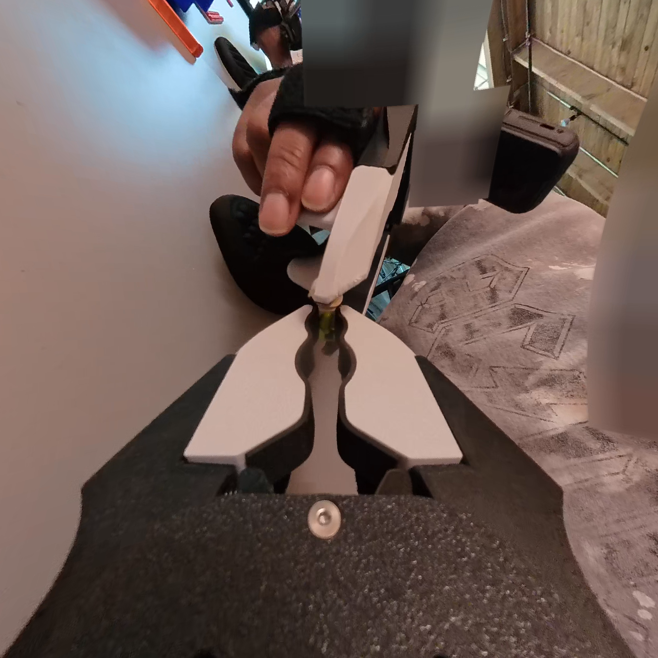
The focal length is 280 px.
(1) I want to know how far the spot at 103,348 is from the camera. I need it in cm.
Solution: 13.2cm
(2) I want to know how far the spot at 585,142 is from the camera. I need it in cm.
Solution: 378.7cm
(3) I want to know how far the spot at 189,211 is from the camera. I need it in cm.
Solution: 22.9cm
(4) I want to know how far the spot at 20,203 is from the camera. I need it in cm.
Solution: 13.1cm
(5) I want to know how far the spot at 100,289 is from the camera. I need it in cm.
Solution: 14.3cm
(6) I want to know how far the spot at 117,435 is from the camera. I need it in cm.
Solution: 12.2cm
